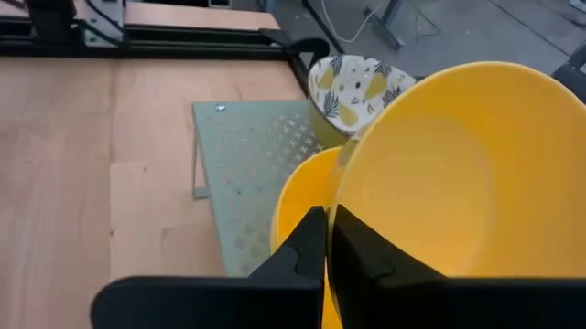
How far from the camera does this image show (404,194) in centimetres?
14.0

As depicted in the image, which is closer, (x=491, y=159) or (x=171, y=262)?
(x=491, y=159)

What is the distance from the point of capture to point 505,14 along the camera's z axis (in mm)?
3916

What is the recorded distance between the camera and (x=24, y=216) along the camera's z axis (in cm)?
29.1

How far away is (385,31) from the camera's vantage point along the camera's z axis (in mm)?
2780

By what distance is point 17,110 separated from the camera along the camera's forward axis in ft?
1.191

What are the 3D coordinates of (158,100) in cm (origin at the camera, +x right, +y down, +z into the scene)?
(-19.7, -9.6, 42.9)

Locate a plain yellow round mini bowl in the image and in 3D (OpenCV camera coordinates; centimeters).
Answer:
(458, 174), at (8.0, 0.4, 14.4)

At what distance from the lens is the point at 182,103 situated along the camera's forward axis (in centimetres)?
43.8

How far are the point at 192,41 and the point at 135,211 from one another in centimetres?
34.0

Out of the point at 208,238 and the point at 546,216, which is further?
the point at 208,238

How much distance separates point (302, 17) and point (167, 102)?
2528mm

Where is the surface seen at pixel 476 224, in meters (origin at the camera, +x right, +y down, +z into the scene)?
(0.094, 0.030, 0.152)

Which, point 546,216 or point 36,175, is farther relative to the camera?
point 36,175

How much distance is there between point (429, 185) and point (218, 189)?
13.5 centimetres

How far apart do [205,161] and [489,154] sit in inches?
6.99

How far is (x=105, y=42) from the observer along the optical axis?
1.465 ft

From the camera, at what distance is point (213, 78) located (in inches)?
19.30
